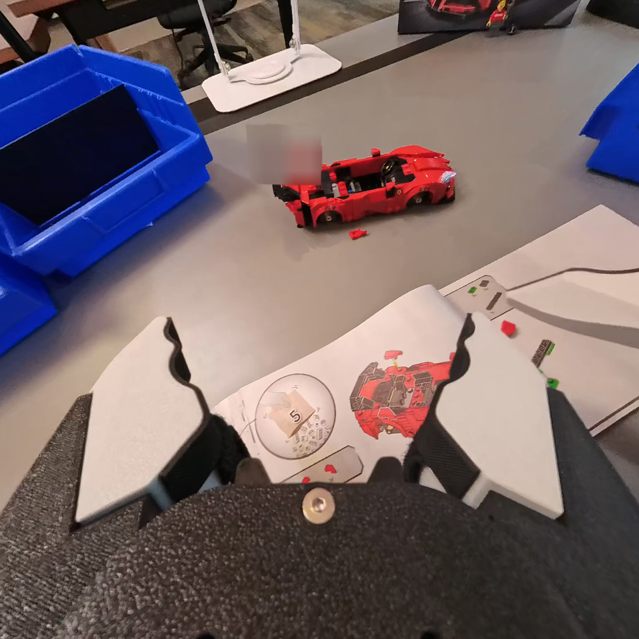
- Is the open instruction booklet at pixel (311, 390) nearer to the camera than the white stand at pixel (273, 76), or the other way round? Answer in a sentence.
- That's the open instruction booklet.
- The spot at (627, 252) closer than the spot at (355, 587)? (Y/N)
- N
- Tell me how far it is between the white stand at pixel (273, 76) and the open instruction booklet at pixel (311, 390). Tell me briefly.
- roughly 21.3 inches
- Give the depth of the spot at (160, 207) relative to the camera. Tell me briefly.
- 11.8 inches, roughly.
